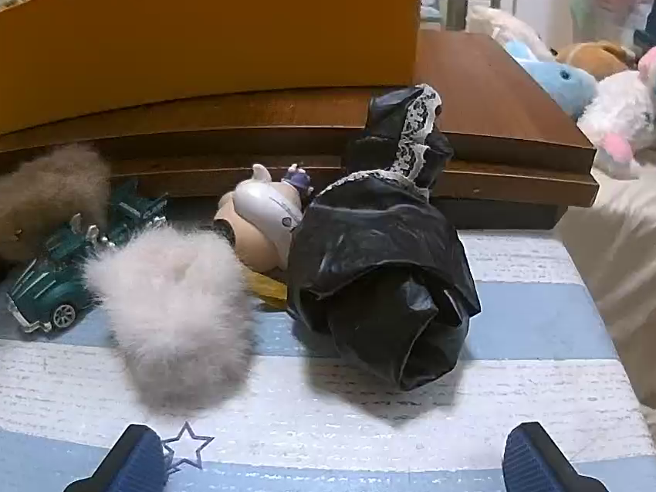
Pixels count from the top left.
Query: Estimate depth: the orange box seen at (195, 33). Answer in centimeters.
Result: 18.0 centimeters
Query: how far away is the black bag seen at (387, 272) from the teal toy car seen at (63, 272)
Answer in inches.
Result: 4.4 inches
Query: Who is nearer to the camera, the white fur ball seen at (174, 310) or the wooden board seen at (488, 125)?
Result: The white fur ball
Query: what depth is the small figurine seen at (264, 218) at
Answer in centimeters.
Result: 15.1 centimeters
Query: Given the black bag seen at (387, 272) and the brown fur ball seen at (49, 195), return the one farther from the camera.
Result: The brown fur ball
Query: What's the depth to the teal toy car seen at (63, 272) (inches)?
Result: 5.8 inches
